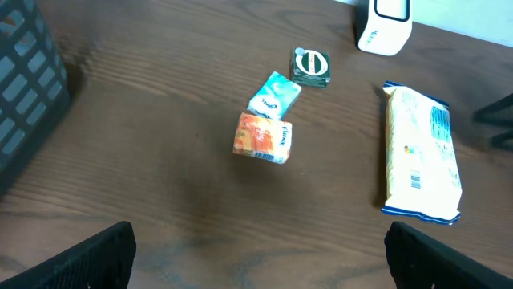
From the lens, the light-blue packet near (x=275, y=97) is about 378mm away.
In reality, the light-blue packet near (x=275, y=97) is 49mm wide.
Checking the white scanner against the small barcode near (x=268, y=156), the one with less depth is the small barcode.
